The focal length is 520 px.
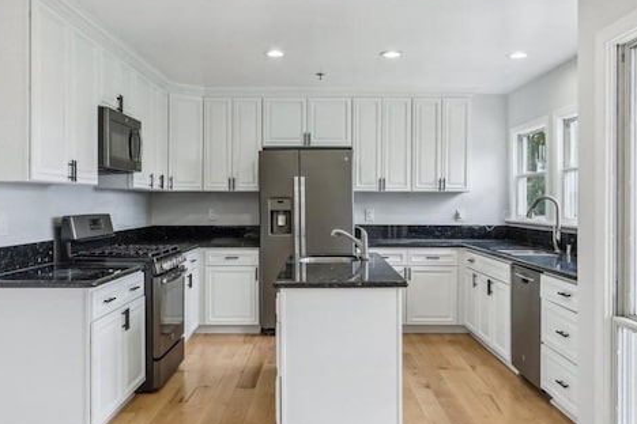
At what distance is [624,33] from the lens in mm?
2207

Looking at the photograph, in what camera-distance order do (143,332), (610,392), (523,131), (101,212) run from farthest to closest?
(523,131)
(101,212)
(143,332)
(610,392)

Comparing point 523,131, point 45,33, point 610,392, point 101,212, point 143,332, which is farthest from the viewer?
point 523,131

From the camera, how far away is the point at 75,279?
2710 millimetres

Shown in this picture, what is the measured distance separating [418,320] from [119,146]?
10.1ft

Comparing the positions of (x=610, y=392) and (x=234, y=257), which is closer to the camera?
(x=610, y=392)

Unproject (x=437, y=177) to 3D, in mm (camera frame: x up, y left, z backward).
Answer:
(353, -1216, -5287)

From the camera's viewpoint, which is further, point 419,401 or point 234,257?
point 234,257

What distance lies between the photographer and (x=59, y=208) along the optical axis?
11.6ft

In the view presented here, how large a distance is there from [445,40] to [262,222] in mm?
2307

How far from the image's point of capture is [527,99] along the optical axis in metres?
4.99

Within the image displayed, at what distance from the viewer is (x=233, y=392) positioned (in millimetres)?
3478

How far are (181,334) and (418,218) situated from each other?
279 cm

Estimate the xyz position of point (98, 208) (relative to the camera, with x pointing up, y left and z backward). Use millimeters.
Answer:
(27, 1755, -4211)

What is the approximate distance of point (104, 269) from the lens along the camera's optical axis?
309 cm

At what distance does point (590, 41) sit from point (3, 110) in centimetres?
294

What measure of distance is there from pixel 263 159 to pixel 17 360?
9.00 ft

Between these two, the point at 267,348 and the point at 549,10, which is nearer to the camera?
the point at 549,10

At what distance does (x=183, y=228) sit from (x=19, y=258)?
2.60 m

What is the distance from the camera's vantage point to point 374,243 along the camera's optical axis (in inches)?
199

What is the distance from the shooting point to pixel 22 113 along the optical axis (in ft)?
8.84

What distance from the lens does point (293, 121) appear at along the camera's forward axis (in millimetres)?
5308

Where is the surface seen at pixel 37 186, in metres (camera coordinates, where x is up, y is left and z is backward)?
(0.15, 1.73, -3.25)
